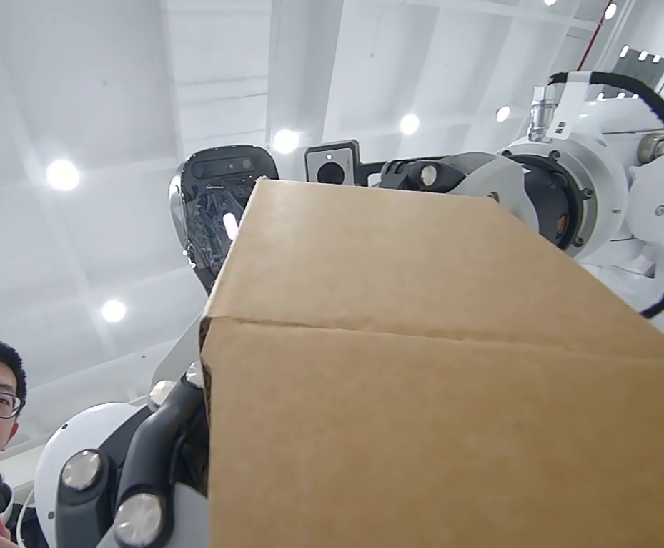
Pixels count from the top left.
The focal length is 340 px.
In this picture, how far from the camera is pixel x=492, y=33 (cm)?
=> Close to 460 cm.
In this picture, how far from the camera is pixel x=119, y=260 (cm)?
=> Close to 381 cm.
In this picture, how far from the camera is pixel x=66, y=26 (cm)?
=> Close to 273 cm.
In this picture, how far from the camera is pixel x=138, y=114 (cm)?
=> Close to 334 cm.
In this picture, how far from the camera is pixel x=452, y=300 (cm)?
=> Close to 7 cm.
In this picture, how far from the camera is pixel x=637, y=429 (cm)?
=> Close to 6 cm.
